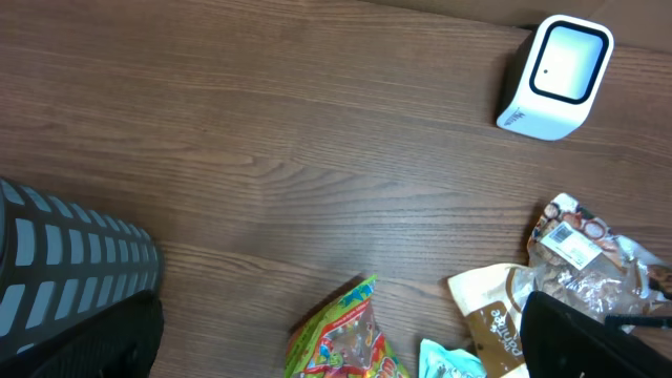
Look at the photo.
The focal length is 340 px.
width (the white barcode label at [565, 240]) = 3.5 cm
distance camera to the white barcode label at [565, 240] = 38.9 cm
